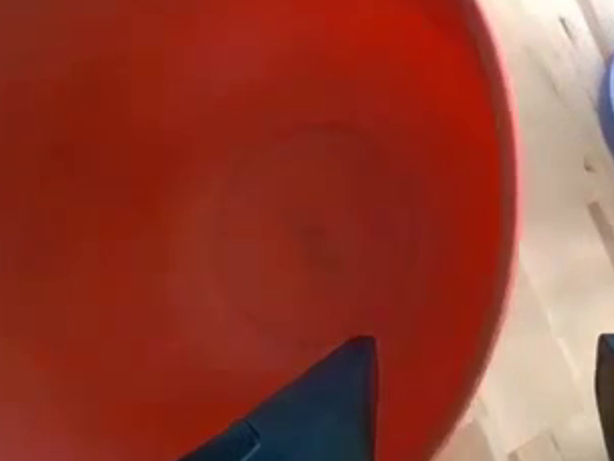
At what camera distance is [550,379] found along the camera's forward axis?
0.990 ft

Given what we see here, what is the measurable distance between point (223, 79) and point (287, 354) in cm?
7.7

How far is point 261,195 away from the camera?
0.194 m

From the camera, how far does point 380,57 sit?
15.8 centimetres

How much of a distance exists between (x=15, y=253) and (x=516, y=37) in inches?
9.87

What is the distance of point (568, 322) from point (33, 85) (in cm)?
24.6

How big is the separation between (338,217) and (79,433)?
85 mm

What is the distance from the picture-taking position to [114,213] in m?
0.192

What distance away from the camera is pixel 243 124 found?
0.622 feet

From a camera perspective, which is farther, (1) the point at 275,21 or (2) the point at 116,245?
(2) the point at 116,245

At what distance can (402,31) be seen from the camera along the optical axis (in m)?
0.145

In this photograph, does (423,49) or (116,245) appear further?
(116,245)

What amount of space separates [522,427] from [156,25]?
0.773 ft

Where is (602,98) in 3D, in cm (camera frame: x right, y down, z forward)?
(14.9, -6.8, 31.4)

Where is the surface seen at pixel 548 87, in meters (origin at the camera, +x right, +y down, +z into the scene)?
(0.122, -0.073, 0.321)

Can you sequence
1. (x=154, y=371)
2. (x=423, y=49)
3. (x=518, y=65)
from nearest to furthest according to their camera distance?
(x=423, y=49), (x=154, y=371), (x=518, y=65)

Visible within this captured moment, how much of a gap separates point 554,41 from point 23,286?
10.53 inches

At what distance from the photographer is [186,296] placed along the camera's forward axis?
0.195m

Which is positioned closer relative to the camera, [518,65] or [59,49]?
[59,49]

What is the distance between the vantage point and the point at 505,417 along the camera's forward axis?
299mm

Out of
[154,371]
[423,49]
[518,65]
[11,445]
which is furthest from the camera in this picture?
[518,65]

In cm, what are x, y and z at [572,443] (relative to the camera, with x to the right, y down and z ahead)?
(12.8, 10.3, 29.8)

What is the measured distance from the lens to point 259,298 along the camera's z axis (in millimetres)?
194
